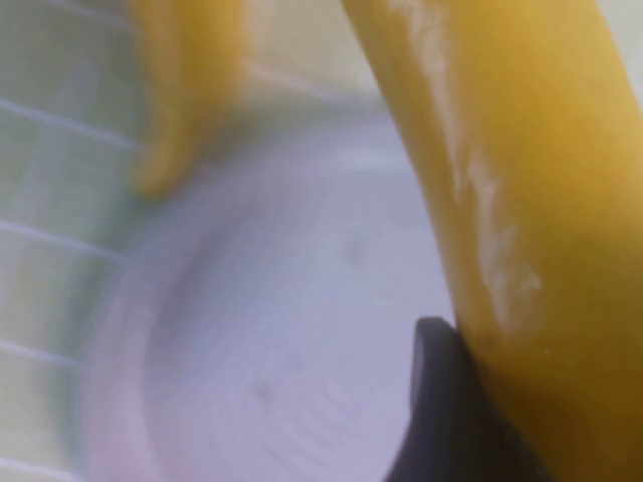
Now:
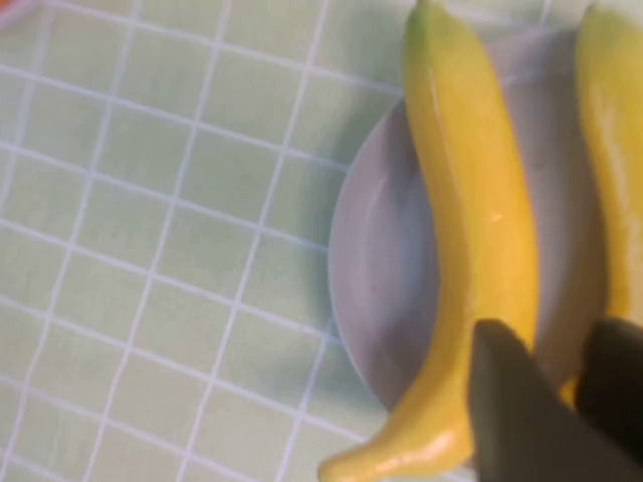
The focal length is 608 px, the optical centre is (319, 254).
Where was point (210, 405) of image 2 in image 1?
out of view
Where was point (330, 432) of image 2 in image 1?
out of view
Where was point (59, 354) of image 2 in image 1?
out of view
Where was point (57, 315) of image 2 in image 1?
out of view
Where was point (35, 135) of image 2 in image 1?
out of view
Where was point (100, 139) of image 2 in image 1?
out of view
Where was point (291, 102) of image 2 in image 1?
[34, 169]
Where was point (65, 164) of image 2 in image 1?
out of view
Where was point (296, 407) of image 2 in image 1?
out of view
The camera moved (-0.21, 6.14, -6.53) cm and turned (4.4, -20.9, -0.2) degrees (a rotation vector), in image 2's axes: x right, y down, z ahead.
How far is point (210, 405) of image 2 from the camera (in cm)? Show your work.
Same point in image 1: out of view, so can't triangulate
Estimated depth ~ 30.6 cm
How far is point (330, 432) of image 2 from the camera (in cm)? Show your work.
Same point in image 1: out of view, so can't triangulate
Estimated depth ~ 29.5 cm
